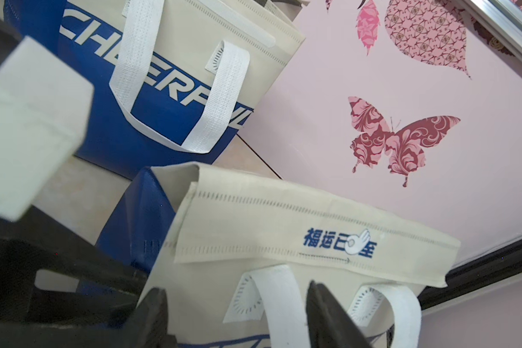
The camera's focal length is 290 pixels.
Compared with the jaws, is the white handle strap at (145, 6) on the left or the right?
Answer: left
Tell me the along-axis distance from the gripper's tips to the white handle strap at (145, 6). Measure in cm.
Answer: 19.4 centimetres
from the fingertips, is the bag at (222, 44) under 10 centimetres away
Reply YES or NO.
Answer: NO
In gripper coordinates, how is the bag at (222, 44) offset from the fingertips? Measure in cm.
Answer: 1.6 centimetres to the left, 3.9 centimetres up and 21.9 centimetres forward
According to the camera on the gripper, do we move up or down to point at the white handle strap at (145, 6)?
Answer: up
